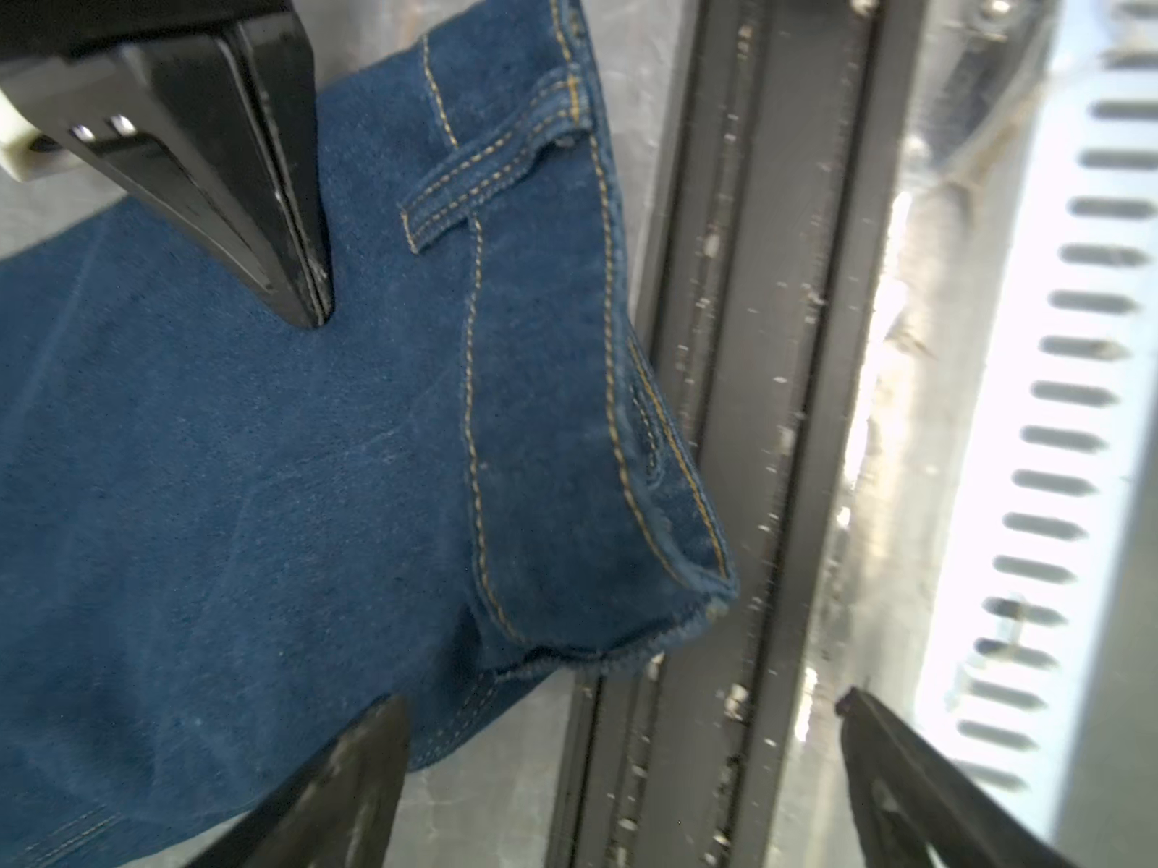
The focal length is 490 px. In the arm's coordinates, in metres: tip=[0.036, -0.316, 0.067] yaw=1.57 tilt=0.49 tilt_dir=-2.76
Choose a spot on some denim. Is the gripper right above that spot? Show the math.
Denim: pixel (256, 522)
Where the gripper would land: (658, 603)
Gap right in the picture ≈ -0.137 m
Gap up in the picture ≈ 0.023 m
Picture right, in the arm's axes = (cos(yaw), sin(yaw)) = (cos(1.57), sin(1.57)) = (0.001, 1.000)
Picture up, in the arm's axes = (-sin(yaw), cos(yaw)) = (-1.000, 0.001)
Move = gap right × picture right + gap up × picture up = -0.137 × (0.001, 1.000) + 0.023 × (-1.000, 0.001) = (-0.023, -0.137) m
Goal = tip + move = (0.036, -0.316) + (-0.023, -0.137) = (0.013, -0.453) m
Distance to move = √((-0.023)² + (-0.137)²) = 0.139 m
Lined up (within 0.02 m)? 0.139 ≥ 0.02, so no
